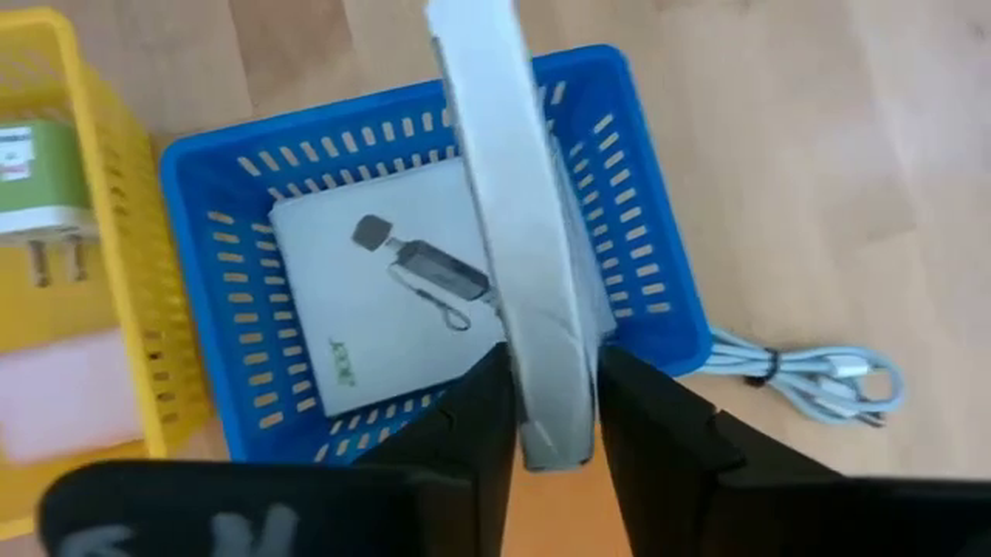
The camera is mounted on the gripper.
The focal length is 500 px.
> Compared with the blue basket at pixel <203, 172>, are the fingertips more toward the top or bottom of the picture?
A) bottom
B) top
A) bottom
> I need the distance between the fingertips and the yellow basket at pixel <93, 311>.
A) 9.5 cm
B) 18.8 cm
B) 18.8 cm
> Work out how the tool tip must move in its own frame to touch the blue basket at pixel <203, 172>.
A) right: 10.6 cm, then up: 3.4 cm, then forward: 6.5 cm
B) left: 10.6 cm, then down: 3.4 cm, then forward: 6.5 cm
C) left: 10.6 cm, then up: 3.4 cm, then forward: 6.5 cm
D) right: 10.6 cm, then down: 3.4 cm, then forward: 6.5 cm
C) left: 10.6 cm, then up: 3.4 cm, then forward: 6.5 cm
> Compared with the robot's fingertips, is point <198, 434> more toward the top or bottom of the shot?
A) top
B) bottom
B) bottom
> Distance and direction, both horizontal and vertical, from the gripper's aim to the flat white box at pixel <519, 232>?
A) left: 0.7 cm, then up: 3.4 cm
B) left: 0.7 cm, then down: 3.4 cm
A) left: 0.7 cm, then up: 3.4 cm
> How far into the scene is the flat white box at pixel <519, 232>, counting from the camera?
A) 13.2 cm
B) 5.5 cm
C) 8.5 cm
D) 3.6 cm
C) 8.5 cm
